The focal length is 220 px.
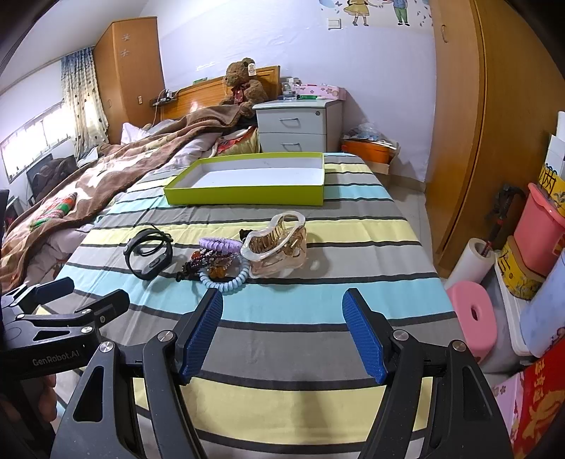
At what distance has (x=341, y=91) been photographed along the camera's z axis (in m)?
1.08

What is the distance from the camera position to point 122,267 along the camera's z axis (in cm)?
24.4

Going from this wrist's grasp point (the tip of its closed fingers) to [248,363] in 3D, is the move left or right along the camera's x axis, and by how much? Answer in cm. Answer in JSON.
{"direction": "left", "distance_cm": 2.7}

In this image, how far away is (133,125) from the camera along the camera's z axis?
1.62 metres

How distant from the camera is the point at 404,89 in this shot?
0.96m

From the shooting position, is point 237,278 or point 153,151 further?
point 153,151

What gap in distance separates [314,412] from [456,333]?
0.14 meters

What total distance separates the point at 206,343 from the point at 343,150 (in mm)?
1306

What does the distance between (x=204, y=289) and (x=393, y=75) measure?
150.2 cm

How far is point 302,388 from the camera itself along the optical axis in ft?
0.43

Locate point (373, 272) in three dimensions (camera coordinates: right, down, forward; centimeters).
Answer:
(9.5, 3.6, 20.8)

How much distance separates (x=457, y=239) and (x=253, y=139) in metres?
1.12

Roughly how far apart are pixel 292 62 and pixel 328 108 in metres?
0.64

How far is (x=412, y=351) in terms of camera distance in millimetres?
61

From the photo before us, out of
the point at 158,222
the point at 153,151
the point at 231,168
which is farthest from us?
the point at 153,151

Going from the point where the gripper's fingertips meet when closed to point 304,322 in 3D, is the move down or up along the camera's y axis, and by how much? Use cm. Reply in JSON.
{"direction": "down", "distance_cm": 3.6}

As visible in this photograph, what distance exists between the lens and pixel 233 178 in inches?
16.15

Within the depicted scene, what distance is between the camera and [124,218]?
0.35 metres

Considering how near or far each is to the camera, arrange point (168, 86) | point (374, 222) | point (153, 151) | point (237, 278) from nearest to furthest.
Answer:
point (237, 278) < point (374, 222) < point (153, 151) < point (168, 86)

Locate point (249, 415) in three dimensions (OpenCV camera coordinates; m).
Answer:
(-0.023, 0.127, 0.114)

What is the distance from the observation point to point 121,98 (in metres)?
1.38

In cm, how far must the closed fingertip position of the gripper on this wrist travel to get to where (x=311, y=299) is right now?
7.2

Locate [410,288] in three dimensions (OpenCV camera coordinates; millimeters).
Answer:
(129, 51, 185)

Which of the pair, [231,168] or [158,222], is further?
[231,168]

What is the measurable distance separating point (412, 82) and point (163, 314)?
1.56 meters

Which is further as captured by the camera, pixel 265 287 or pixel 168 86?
pixel 168 86

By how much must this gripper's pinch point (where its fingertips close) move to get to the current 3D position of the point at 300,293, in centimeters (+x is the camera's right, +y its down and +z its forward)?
(1.7, 1.6, 7.0)
